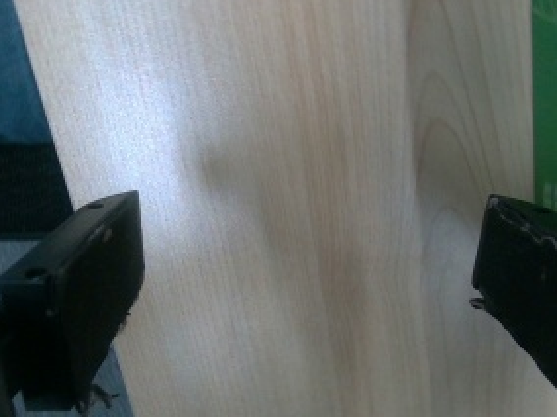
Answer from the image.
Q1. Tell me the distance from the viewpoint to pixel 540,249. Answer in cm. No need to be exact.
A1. Around 8 cm.

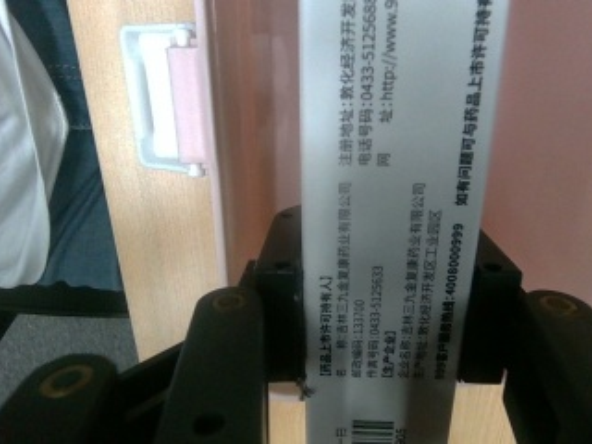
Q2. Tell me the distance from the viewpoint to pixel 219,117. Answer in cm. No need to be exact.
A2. Around 12 cm.

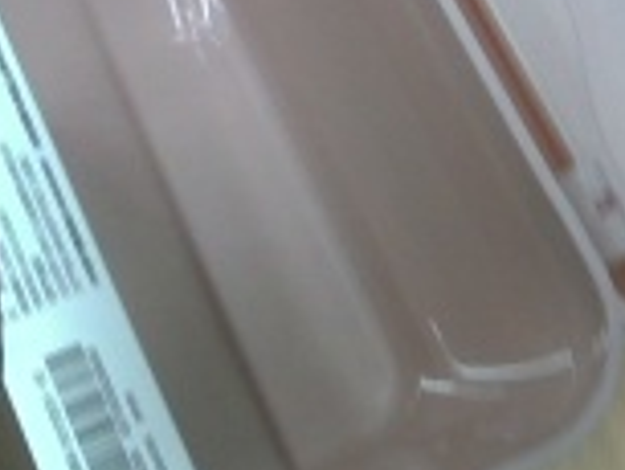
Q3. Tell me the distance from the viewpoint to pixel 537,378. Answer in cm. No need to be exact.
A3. Around 19 cm.

